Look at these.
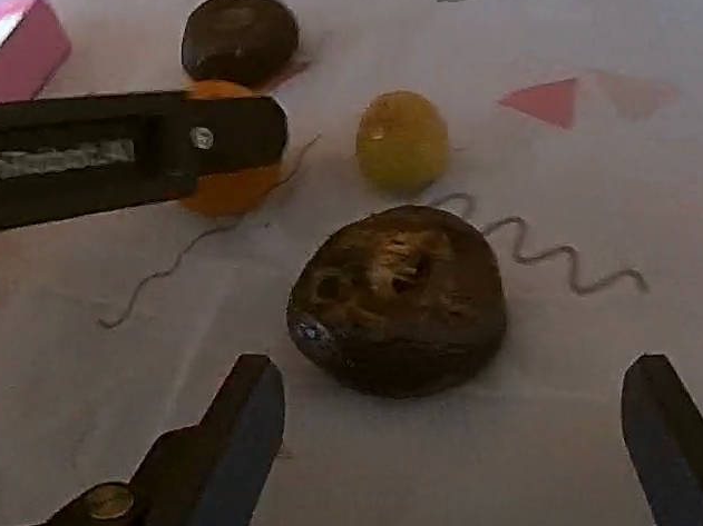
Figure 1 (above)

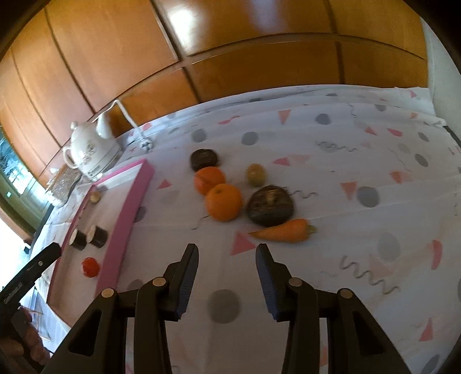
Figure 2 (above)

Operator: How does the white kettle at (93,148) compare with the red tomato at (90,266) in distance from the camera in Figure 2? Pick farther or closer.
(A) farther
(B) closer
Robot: A
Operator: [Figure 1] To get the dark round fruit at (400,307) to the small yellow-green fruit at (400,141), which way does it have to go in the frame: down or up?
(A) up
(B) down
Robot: A
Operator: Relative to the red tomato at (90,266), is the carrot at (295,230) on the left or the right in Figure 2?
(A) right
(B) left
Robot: A
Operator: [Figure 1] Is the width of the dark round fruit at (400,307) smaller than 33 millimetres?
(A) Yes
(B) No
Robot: B
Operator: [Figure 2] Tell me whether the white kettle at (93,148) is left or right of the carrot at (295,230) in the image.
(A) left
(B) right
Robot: A
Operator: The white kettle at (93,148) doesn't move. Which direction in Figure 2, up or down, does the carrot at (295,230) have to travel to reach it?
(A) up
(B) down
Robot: A
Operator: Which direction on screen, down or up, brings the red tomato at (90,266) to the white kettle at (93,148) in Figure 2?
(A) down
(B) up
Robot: B
